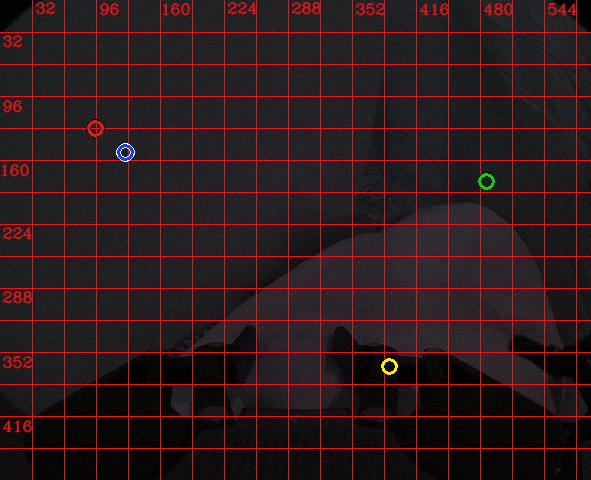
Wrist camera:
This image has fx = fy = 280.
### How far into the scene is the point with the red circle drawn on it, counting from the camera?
Around 4.8 in

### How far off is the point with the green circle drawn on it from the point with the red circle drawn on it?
Around 16.3 in

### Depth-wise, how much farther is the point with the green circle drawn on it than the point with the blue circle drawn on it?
Around 5.6 in

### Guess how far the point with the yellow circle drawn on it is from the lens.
Around 3.2 in

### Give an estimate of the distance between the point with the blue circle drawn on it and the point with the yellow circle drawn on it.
Around 7.4 in

